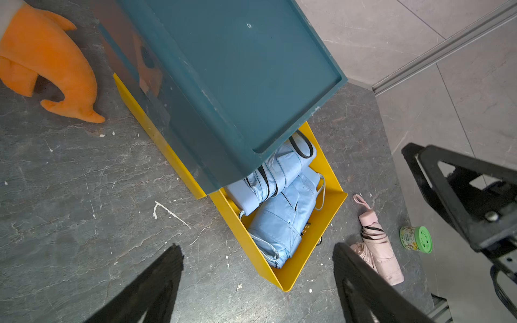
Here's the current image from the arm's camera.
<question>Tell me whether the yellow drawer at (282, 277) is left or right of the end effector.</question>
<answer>right</answer>
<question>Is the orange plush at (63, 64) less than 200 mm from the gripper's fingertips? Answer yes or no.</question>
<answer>no</answer>
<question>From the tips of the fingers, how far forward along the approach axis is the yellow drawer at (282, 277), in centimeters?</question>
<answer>7.7</answer>
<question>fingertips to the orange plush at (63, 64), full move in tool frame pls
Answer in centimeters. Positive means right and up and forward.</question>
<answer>-26.6, 7.9, 21.0</answer>
